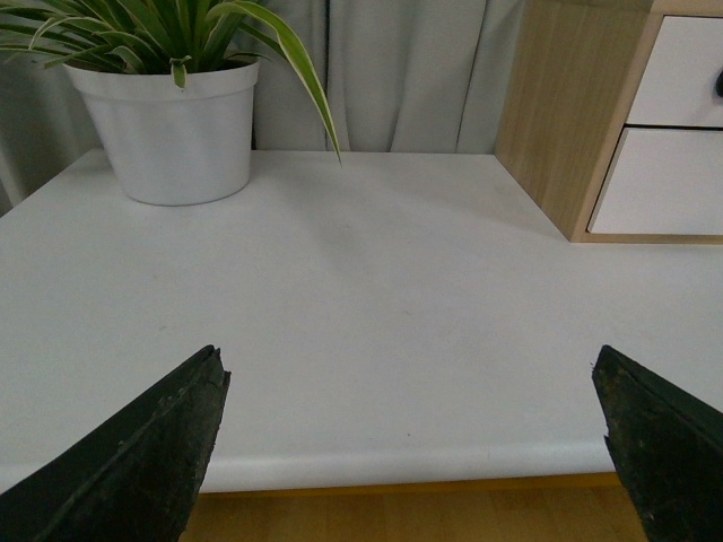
Operator: left or right to line up w/ the spider plant? Reply in plain English.
Robot: Pretty sure it's left.
Operator: How far ahead of the fingertips, along the gripper's axis, is the light-wood box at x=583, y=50? Round it. Reply in plain English.
Robot: Approximately 38 cm.
Operator: If the gripper were to line up with the drawer at x=663, y=183, would it shift left or right? Reply in plain English.
Robot: Looks like right.
Operator: Is the light-wood box right of the gripper or left of it? Reply in plain English.
Robot: That's right.
